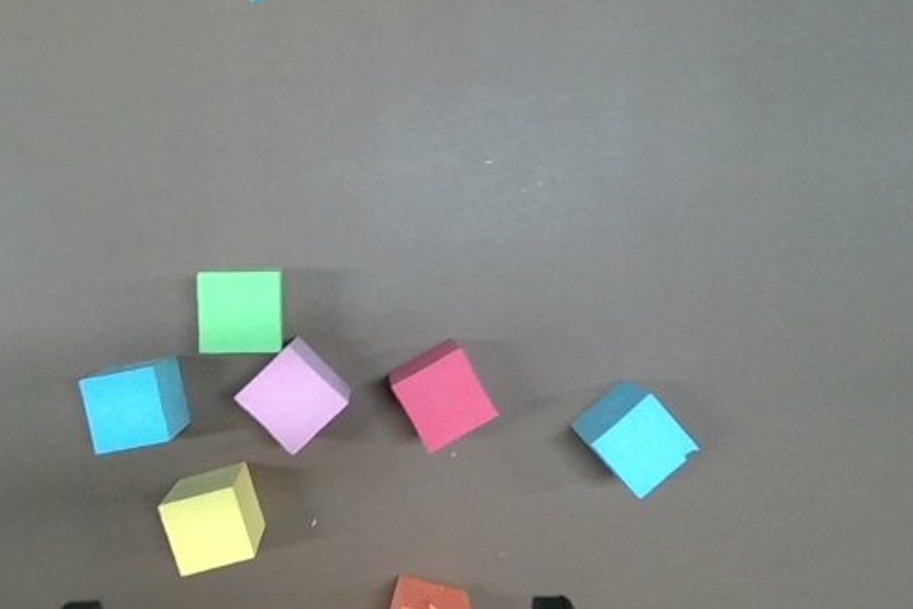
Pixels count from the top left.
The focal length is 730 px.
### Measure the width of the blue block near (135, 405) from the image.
Approx. 7.7 centimetres

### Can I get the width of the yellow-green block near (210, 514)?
Approx. 7.1 centimetres

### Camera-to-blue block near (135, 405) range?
Approx. 53.8 centimetres

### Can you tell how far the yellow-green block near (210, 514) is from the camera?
Approx. 54.9 centimetres

